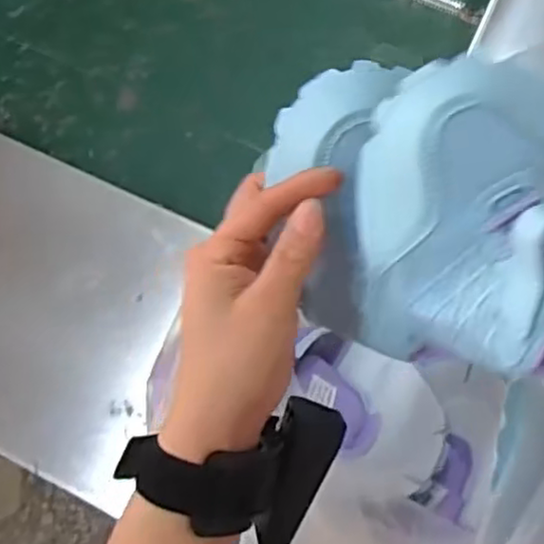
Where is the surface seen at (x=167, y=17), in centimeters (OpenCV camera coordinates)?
(-11.2, -27.8, 71.9)

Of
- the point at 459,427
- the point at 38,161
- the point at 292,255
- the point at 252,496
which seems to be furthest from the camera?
the point at 38,161

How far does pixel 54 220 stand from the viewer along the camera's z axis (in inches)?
26.33

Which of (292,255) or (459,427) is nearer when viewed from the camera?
(292,255)

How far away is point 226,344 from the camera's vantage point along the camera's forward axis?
0.312 m

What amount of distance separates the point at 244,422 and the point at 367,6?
0.496 m

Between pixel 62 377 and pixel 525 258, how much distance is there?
0.505 m

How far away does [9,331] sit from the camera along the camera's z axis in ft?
2.220

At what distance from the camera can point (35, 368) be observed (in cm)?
67.4

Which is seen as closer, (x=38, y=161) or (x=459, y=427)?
(x=459, y=427)

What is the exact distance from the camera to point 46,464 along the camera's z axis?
0.654 m

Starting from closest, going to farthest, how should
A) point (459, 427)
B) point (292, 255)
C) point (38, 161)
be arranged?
1. point (292, 255)
2. point (459, 427)
3. point (38, 161)

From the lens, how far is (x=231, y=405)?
31.5cm

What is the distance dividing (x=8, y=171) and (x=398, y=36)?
15.80 inches

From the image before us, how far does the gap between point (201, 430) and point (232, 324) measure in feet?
0.158

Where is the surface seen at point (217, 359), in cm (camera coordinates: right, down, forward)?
(-2.1, 3.6, 31.3)

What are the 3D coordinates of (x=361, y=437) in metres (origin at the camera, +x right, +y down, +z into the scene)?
(0.074, 0.127, 0.550)

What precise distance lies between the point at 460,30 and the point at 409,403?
1.227ft

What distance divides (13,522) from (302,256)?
4.244ft

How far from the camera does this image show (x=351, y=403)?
0.559 meters

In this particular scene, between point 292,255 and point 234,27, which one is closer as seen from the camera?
point 292,255

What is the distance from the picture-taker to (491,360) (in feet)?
0.930

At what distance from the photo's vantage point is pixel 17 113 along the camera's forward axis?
28.80 inches
